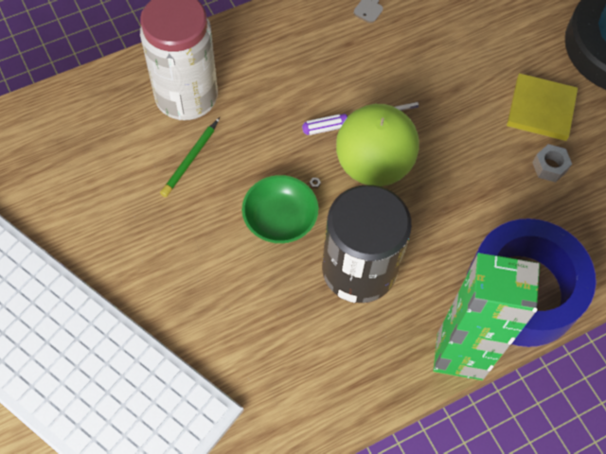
Which has the larger depth value, the key near 368,10 or the jar near 179,57?
A) the key
B) the jar

A

Which has the larger distance to the camera, the point at 84,437 or the nut near 557,157?
A) the nut near 557,157
B) the point at 84,437

A

Between the jar near 179,57 and the nut near 557,157, what's the distance?
A) 268.7 cm
B) 40.2 cm
C) 75.7 cm
D) 142.6 cm

B

Camera distance of the point at 436,322?
A) 20.4 cm
B) 82.7 cm
C) 41.0 cm
D) 166.7 cm

B

Which one is less deep in the scene, the point at 387,25 or the point at 534,228?
A) the point at 387,25
B) the point at 534,228

B

Could you work out the distance between the point at 387,25 and the key near 368,10?
A) 2.8 cm
B) 5.3 cm

A

If I drew a straight line from the point at 534,228 to the point at 436,322, how long would it be?
A) 7.1 cm
B) 3.9 cm
C) 12.9 cm

C

